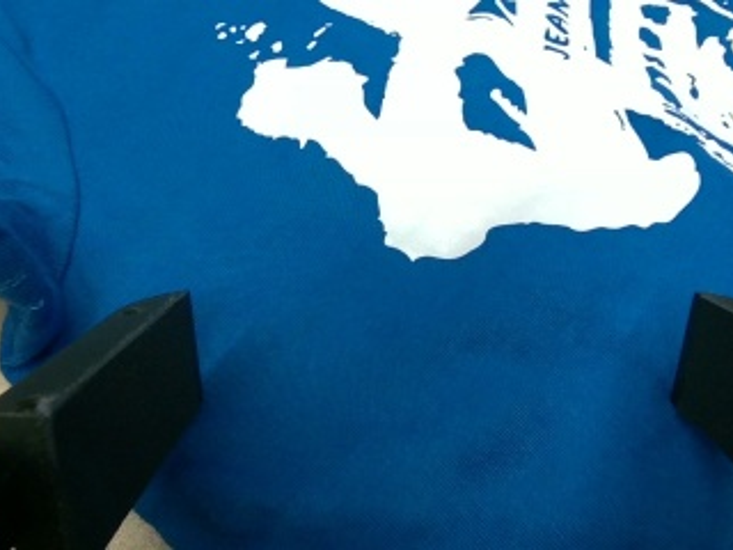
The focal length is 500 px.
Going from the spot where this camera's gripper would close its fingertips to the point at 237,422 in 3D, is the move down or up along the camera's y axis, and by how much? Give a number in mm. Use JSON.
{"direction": "down", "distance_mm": 18}

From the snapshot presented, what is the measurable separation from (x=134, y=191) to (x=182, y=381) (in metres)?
0.049

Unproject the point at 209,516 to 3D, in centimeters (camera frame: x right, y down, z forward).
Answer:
(-2.5, 3.9, 8.1)

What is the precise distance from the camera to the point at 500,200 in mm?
101

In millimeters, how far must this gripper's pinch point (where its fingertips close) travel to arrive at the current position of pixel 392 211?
25

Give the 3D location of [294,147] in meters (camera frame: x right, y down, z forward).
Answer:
(-0.016, -0.028, 0.111)

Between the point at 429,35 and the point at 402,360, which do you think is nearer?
the point at 402,360

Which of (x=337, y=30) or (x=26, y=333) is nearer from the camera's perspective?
(x=26, y=333)

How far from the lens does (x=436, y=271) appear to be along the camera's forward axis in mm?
95

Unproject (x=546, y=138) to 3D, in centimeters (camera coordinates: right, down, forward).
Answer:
(4.0, -3.0, 10.9)

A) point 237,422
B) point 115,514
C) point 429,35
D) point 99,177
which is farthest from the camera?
point 429,35

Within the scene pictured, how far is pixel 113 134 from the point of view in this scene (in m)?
0.118

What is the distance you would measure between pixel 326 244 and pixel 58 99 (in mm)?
82

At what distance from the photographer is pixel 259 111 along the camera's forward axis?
118 mm

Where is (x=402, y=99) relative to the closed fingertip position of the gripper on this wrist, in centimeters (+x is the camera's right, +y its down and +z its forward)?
(-0.7, -4.9, 0.5)

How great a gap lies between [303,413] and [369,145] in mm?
59

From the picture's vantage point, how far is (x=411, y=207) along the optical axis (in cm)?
10.2

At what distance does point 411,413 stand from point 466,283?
26mm

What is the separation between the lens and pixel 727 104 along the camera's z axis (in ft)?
0.371

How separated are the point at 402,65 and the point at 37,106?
0.089m

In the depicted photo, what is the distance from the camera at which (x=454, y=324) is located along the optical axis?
0.090m

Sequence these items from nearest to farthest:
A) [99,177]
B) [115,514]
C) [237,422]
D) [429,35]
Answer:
[115,514]
[237,422]
[99,177]
[429,35]

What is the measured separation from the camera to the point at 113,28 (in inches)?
5.47

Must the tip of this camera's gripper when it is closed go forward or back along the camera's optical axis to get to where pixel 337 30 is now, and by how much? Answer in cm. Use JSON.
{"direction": "forward", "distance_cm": 2.1}

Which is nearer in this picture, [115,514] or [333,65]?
[115,514]

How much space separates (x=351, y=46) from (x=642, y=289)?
0.092m

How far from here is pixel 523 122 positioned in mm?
112
